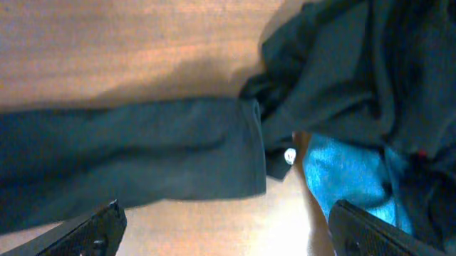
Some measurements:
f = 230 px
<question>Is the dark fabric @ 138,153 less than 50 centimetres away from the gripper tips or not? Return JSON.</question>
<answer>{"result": true}</answer>
